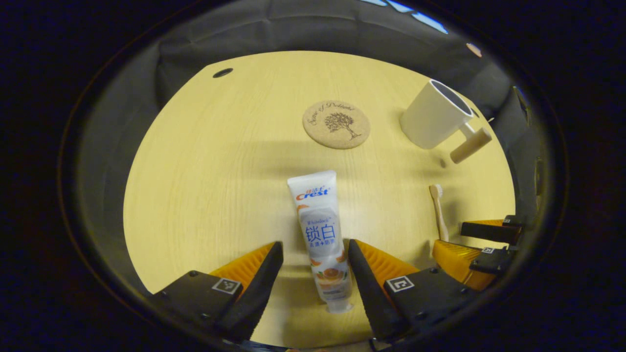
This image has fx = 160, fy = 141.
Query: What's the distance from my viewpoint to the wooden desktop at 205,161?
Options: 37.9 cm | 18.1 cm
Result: 18.1 cm
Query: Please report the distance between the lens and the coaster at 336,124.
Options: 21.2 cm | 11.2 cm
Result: 21.2 cm
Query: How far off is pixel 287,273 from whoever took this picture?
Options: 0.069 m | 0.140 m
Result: 0.140 m
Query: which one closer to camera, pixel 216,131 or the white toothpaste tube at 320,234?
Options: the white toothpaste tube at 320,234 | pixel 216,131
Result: the white toothpaste tube at 320,234
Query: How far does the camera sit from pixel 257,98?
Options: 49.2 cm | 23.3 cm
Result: 23.3 cm
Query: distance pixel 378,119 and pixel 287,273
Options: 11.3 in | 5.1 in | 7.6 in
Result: 11.3 in
